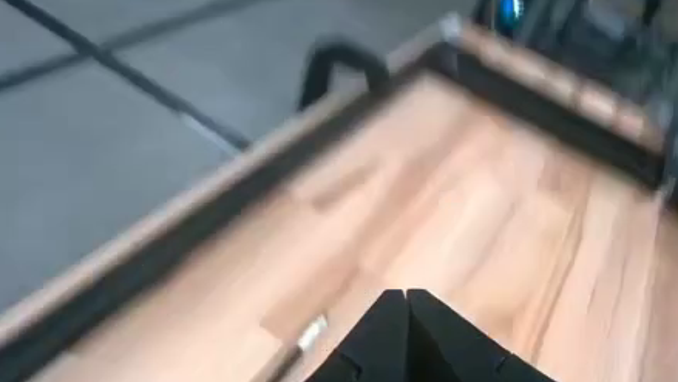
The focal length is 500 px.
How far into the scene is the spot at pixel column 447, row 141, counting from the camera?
It's about 53.2 centimeters away.

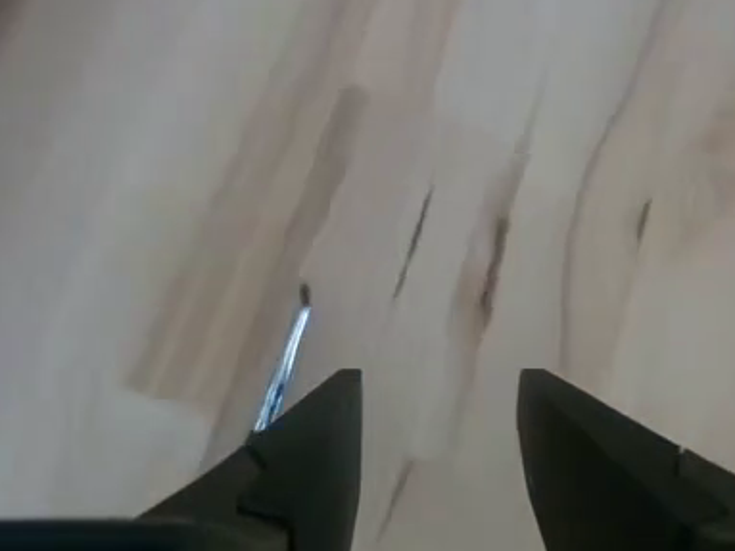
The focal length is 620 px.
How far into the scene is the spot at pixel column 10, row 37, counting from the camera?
It's about 15.8 centimeters away.

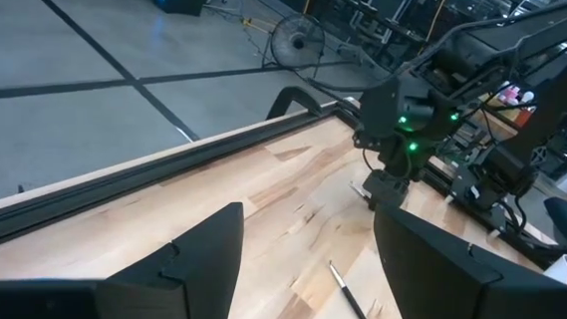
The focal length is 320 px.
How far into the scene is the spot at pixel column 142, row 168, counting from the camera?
It's about 37.0 centimeters away.

